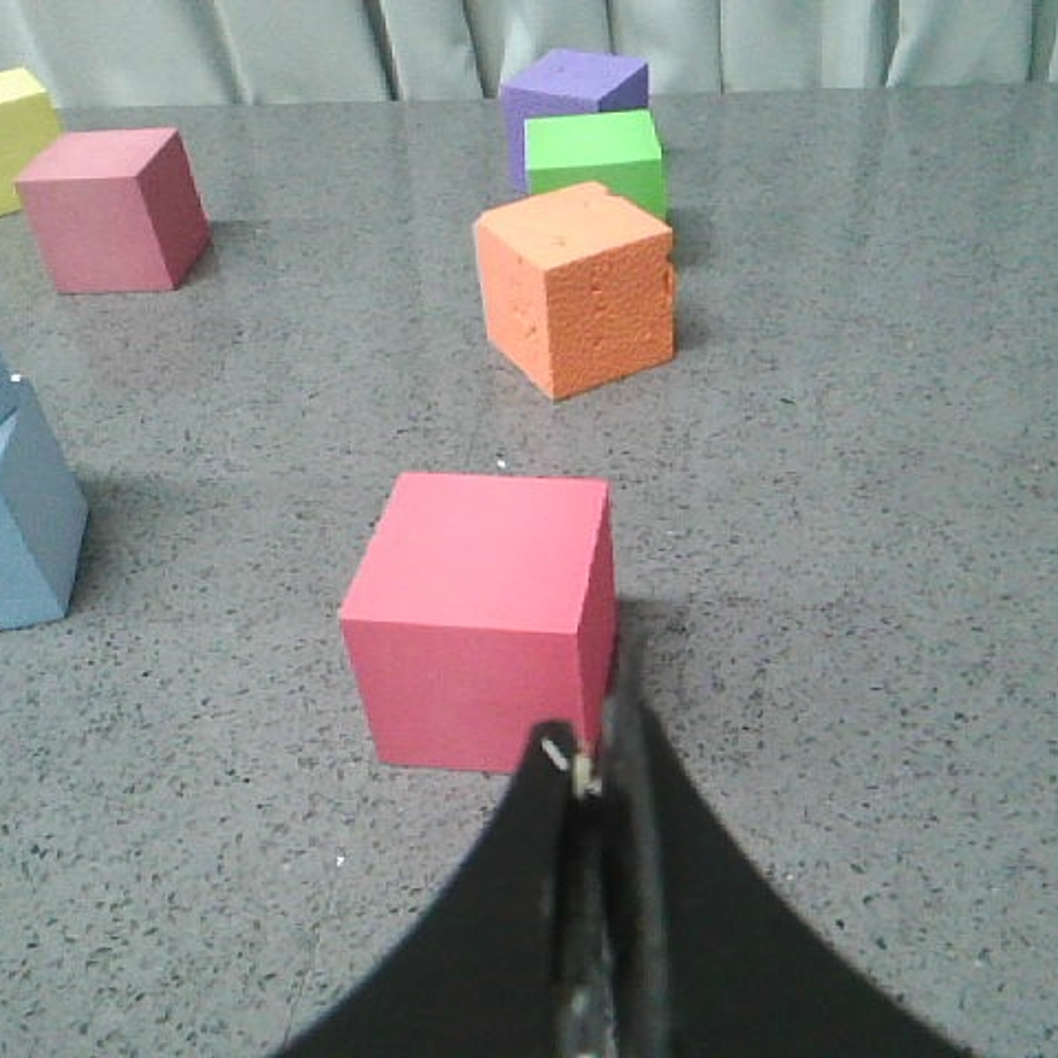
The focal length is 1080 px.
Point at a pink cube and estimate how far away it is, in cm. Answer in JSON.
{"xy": [479, 616], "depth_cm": 27.1}
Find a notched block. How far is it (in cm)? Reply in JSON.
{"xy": [571, 263], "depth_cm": 41.4}
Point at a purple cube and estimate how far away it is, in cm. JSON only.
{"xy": [571, 82], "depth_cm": 57.2}
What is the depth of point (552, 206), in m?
0.452
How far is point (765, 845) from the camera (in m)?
0.284
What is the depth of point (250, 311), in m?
0.523
